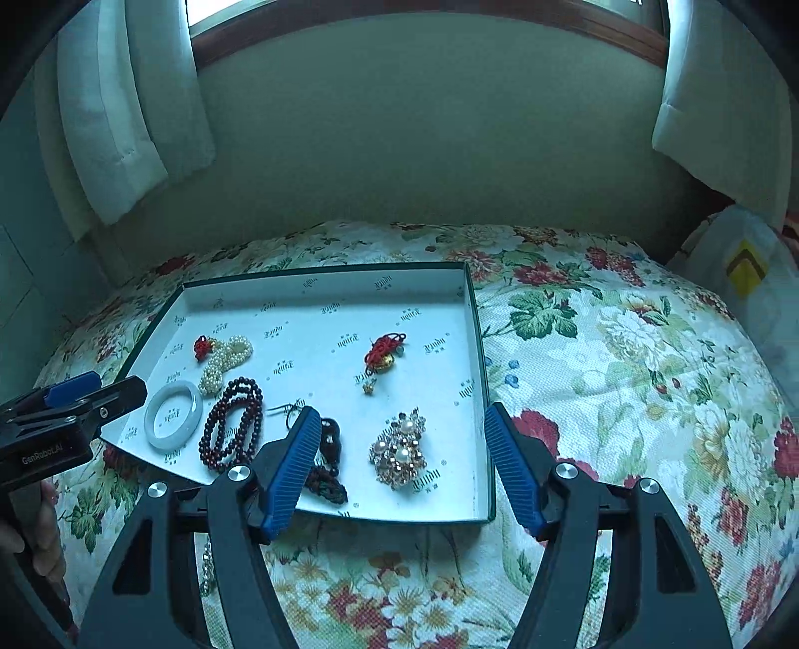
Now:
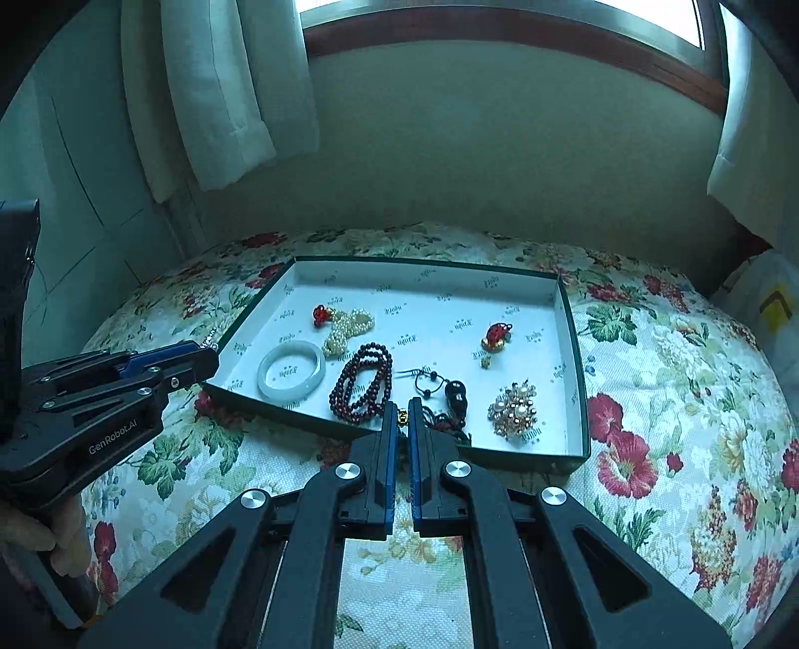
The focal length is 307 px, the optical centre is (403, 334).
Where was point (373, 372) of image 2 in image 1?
[242, 413]
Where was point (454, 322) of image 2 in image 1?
[337, 339]
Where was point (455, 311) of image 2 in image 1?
[341, 324]
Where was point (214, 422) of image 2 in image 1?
[117, 474]
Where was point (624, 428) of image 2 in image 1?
[562, 454]
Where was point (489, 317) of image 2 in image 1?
[380, 326]
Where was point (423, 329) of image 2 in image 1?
[303, 352]
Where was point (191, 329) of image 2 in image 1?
[102, 373]
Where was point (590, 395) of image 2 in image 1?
[510, 416]
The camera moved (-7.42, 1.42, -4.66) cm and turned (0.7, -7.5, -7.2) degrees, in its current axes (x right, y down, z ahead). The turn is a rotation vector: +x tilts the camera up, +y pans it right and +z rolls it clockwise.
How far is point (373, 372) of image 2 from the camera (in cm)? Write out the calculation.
Same point in image 1: (242, 413)
Lens distortion: too large to triangulate
Depth by eye ~ 27.2 cm
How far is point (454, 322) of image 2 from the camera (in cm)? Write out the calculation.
Same point in image 1: (337, 339)
Lens distortion: small
Without the rotation = (337, 339) rotated by (-0.7, 7.5, 7.2) degrees = (378, 337)
Parallax in x = 378 - 454 = -76 px
Pixels from centre = 378 - 403 = -25 px
Depth = (focal length * move right - pixels from centre * move ahead) / parallax = (307 * (-7.42) - (-25) * (-4.66)) / (-76) = (-2277.94 - 116.5) / (-76) = -2394.44 / (-76) = 31.5 cm
